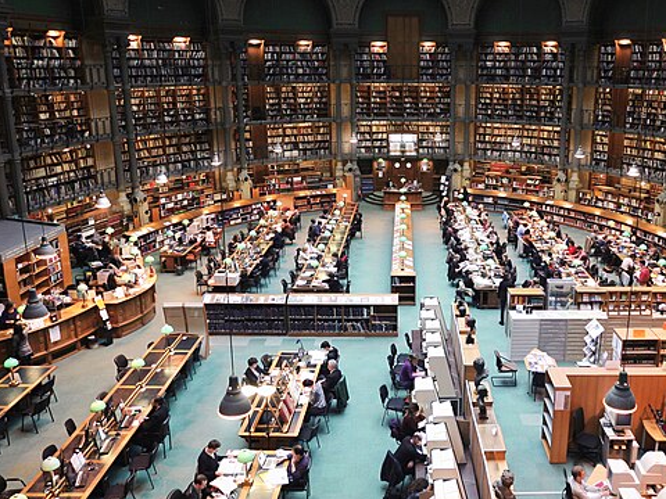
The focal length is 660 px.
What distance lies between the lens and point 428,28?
89.3 feet

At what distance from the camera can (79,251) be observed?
1976cm

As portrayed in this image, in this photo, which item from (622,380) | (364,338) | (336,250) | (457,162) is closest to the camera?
(622,380)

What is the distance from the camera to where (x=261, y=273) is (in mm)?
18151

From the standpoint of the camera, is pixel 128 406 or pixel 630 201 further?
pixel 630 201

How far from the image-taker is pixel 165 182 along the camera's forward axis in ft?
80.7

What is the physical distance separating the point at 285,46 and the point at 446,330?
16960 mm

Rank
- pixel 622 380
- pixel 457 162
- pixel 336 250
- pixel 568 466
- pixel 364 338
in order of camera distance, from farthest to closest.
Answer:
pixel 457 162, pixel 336 250, pixel 364 338, pixel 568 466, pixel 622 380

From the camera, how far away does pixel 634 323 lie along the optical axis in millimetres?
13433

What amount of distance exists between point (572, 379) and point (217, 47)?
778 inches

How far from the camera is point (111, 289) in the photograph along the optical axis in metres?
16.4

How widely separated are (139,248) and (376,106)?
461 inches

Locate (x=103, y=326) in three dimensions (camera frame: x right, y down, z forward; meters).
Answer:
(-4.97, 1.68, 15.44)

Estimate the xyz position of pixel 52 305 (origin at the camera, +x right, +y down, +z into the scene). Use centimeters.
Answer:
(-591, 118, 1509)

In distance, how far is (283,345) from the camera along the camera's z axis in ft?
48.7

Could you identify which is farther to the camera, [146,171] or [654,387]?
[146,171]

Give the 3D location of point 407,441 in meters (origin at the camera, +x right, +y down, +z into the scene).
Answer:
(1.11, 2.77, 9.61)

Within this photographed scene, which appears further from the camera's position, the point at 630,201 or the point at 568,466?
the point at 630,201

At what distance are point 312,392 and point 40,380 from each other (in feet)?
15.6

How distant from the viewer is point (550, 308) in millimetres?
14850

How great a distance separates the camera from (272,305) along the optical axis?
15.2 meters

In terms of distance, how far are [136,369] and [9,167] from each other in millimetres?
9266

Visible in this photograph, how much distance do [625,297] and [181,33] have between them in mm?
18543
